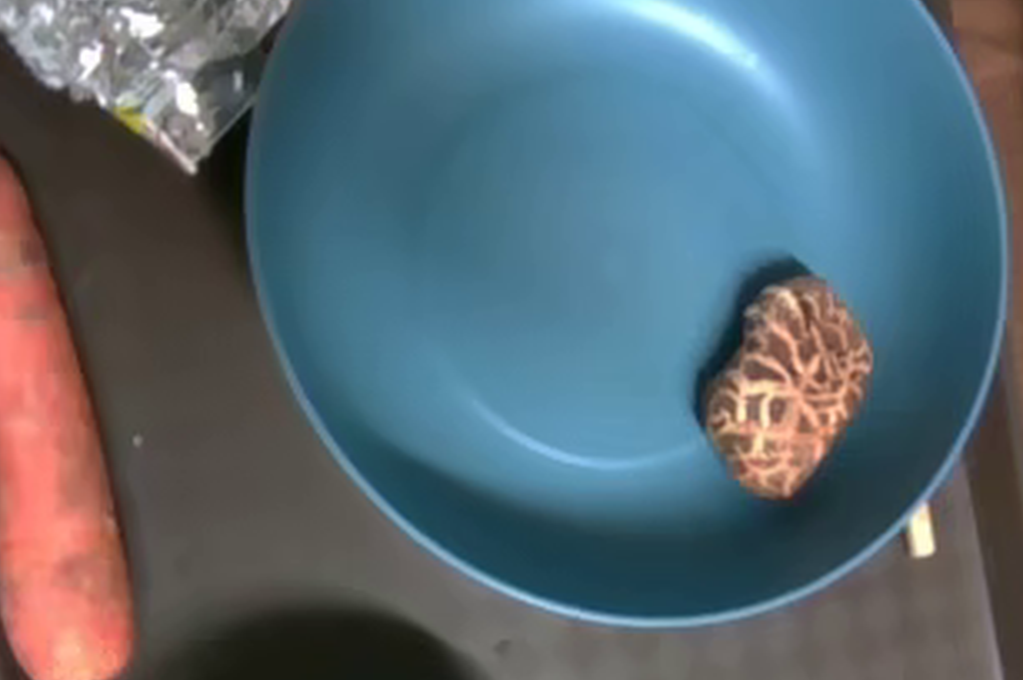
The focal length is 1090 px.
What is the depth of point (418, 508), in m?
0.262
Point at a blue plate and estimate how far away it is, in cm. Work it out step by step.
Pixel: (621, 108)
Opposite edges: (254, 260), (1004, 260)
Size in the image = 1004 - 254 = 750 px
Physical size ~ 19.9 cm
Distance = focal length * physical size / size in the image = 1090 * 19.9 / 750 = 28.9 cm
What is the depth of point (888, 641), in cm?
33.7
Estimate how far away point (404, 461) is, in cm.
27.7
